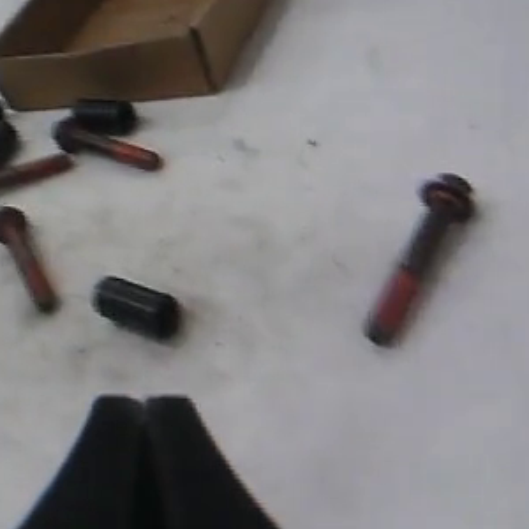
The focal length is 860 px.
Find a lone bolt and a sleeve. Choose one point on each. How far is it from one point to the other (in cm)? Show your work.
Lone bolt: at (422, 260), depth ≈ 31.7 cm
Sleeve: at (136, 304), depth ≈ 34.5 cm
Difference in the image plane ≈ 10.6 cm
Depth difference = 34.5 - 31.7 = 2.8 cm
Straight-line distance = sqrt(difference in the image plane^2 + depth difference^2) = sqrt(10.6^2 + 2.8^2) = 11.0 cm
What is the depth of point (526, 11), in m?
0.423
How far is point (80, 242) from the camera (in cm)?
41.4
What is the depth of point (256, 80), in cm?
46.6
